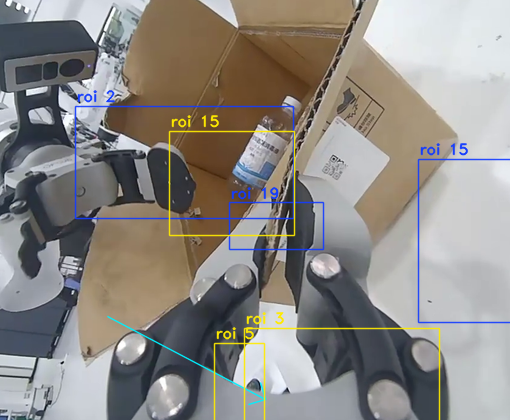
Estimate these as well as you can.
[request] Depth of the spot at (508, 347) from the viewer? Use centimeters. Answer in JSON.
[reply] {"answer_cm": 18.6}
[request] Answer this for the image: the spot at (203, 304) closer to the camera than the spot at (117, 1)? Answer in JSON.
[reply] {"answer": true}
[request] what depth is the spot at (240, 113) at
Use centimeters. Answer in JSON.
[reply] {"answer_cm": 42.1}
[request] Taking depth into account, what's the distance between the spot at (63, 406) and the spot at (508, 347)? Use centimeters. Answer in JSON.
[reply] {"answer_cm": 485.2}
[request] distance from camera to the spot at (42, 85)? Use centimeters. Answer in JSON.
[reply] {"answer_cm": 21.7}
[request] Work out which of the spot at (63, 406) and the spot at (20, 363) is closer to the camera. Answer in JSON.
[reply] {"answer": "spot at (63, 406)"}
